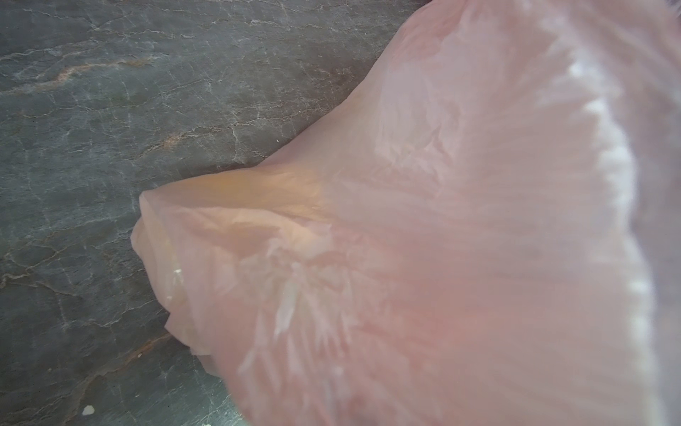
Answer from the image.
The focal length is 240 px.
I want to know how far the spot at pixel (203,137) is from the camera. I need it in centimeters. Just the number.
26
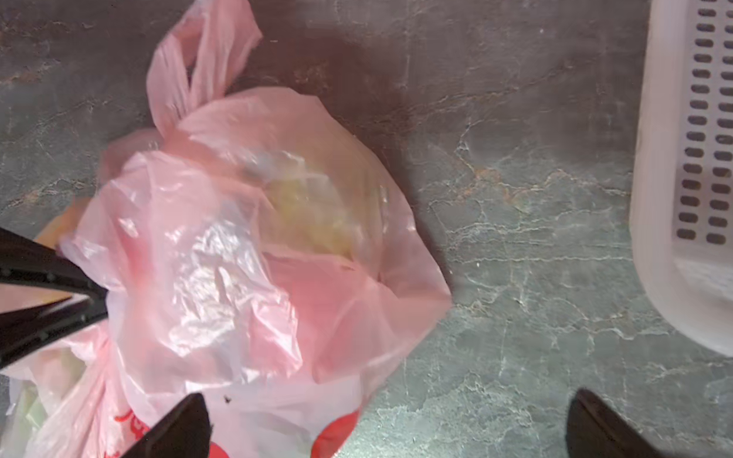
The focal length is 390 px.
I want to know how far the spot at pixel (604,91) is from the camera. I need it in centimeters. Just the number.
25
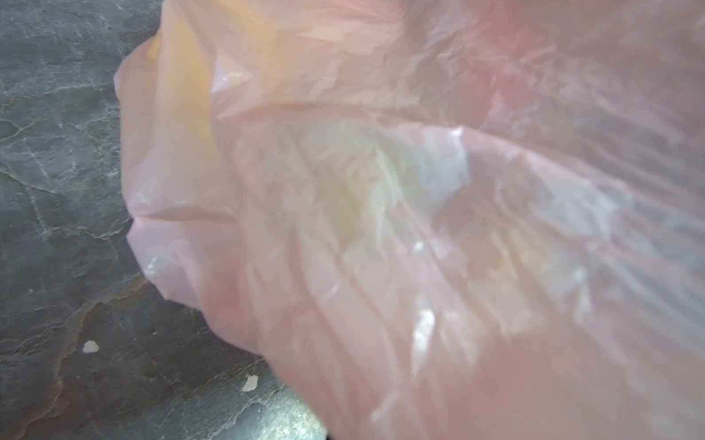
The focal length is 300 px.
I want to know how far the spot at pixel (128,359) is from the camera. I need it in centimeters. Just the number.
16
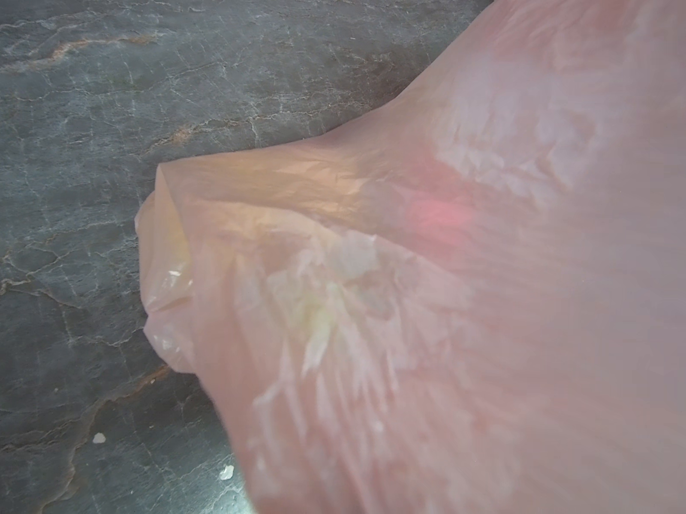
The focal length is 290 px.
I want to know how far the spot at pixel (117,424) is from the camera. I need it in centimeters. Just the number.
18
